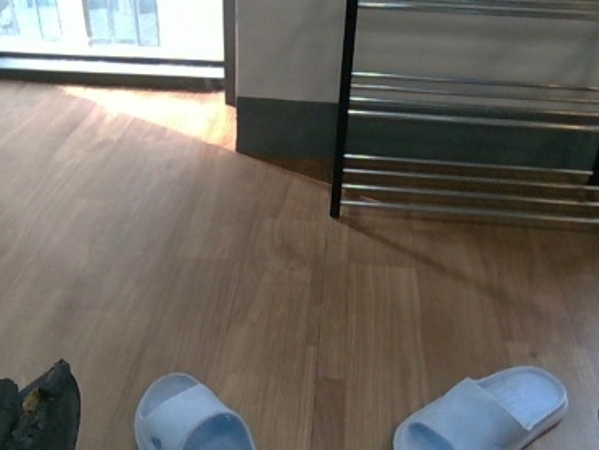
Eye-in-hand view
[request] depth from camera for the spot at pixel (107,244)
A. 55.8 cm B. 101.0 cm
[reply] B.
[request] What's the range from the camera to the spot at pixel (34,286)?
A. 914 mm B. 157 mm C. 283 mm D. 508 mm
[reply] A.
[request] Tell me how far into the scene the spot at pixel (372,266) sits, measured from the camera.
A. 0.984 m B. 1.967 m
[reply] A.
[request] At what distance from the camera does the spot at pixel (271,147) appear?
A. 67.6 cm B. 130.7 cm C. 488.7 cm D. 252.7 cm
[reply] B.
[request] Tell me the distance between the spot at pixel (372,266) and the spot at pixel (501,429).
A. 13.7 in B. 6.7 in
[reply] A.
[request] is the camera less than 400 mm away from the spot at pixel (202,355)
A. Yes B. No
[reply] B.
